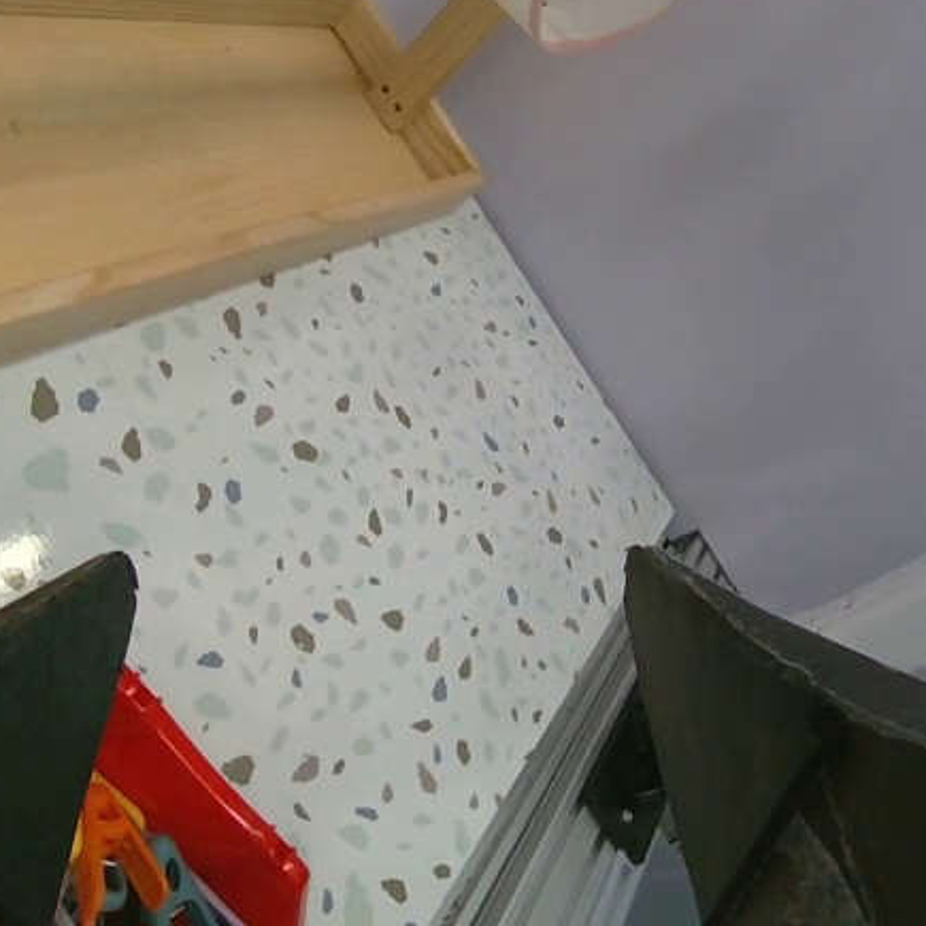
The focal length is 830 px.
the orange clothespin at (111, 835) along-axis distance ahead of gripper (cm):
1.7
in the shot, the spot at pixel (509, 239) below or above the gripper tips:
above
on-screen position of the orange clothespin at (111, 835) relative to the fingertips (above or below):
below
